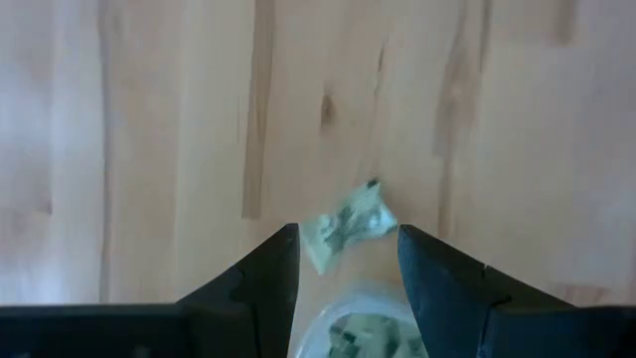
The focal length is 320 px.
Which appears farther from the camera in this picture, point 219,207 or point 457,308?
point 219,207

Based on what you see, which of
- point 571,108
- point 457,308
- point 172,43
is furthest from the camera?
point 172,43

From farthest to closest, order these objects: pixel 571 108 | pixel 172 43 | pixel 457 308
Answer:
pixel 172 43 > pixel 571 108 > pixel 457 308

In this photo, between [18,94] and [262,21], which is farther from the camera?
[18,94]

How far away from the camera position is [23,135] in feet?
0.697

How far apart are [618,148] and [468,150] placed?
0.254ft

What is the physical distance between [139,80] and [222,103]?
0.057m

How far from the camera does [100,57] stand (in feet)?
0.665

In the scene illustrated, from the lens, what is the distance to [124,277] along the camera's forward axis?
0.688ft

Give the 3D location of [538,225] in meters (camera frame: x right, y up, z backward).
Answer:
(0.121, -0.024, -0.178)

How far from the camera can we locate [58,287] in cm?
21.6

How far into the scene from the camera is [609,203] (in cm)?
17.3

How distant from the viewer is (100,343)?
36 millimetres

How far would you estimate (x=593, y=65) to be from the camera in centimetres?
17.0

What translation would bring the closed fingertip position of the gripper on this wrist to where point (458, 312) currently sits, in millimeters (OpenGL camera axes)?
(20, -9, 41)

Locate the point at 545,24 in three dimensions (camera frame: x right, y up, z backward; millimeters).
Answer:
(121, 85, -172)

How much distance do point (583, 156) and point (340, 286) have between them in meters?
0.153

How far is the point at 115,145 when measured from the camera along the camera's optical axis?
0.205m

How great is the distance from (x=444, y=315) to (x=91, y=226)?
22.5 centimetres

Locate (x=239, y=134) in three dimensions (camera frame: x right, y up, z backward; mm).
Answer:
(-49, 29, -195)

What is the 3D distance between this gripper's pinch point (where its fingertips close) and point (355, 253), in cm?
8.5

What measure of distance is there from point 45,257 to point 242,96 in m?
0.175

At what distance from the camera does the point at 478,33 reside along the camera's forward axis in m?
0.176

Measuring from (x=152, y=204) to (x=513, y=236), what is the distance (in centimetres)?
21.8

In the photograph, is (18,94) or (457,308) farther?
(18,94)

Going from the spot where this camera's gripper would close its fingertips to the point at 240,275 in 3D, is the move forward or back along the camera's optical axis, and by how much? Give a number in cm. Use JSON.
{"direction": "back", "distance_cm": 4.0}

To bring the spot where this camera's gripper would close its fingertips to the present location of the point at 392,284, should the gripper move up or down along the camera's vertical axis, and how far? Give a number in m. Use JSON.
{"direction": "down", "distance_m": 0.042}
